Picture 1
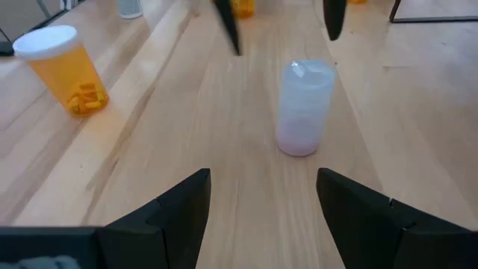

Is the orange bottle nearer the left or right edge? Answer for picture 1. left
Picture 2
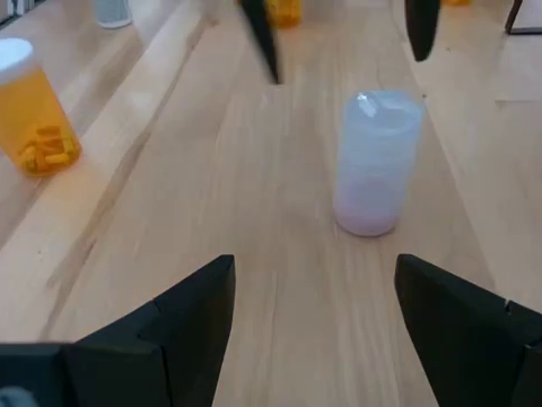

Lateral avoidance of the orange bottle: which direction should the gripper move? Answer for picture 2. right
